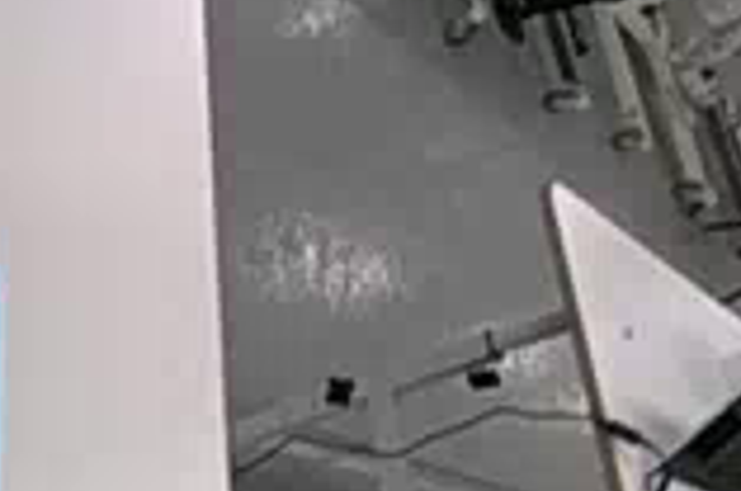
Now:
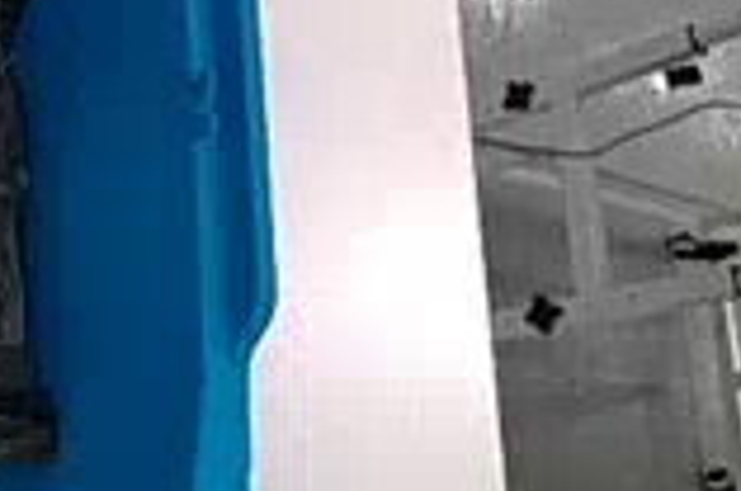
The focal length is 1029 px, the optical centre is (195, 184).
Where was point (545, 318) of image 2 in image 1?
out of view
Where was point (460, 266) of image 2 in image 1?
out of view
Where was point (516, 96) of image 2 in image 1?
[338, 391]
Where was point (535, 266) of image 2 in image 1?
out of view
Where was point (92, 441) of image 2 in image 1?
out of view
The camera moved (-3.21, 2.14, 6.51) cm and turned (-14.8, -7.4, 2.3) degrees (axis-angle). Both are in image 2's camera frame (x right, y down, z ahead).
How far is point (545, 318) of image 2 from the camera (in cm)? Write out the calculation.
Same point in image 1: out of view, so can't triangulate
Depth: about 115.2 cm
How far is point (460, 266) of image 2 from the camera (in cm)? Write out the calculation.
Same point in image 1: out of view, so can't triangulate
Depth: about 38.6 cm
